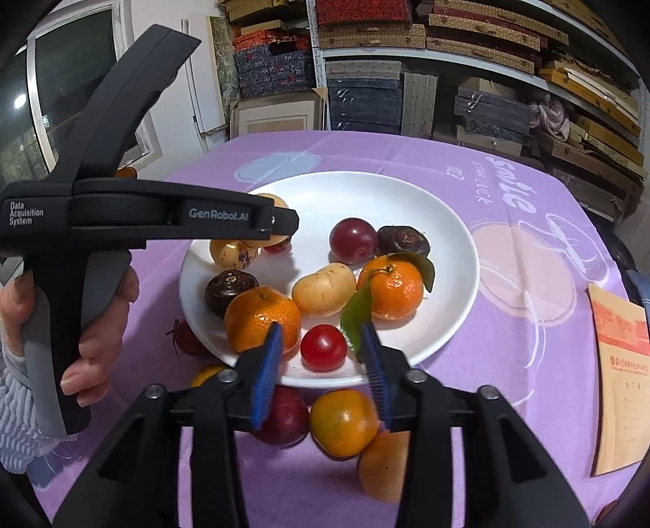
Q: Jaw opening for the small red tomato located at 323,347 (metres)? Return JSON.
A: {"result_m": 0.026}
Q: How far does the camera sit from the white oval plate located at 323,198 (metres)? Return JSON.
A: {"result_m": 0.290}
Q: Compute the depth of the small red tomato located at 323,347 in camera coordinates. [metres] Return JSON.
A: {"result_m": 0.129}
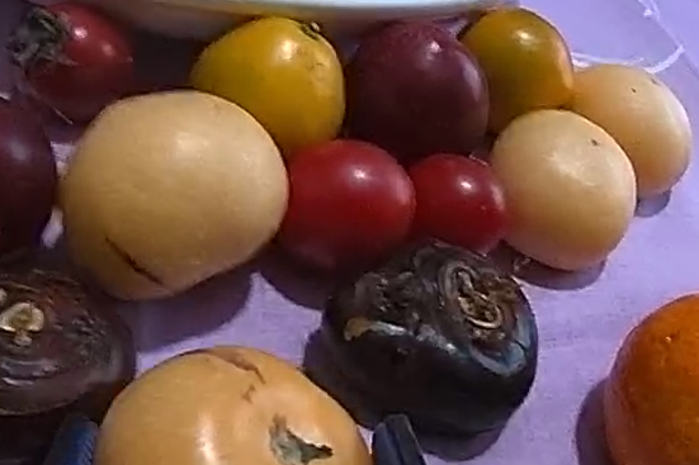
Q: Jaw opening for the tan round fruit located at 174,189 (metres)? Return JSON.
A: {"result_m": 0.044}
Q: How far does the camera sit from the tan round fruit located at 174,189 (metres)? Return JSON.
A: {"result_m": 0.139}
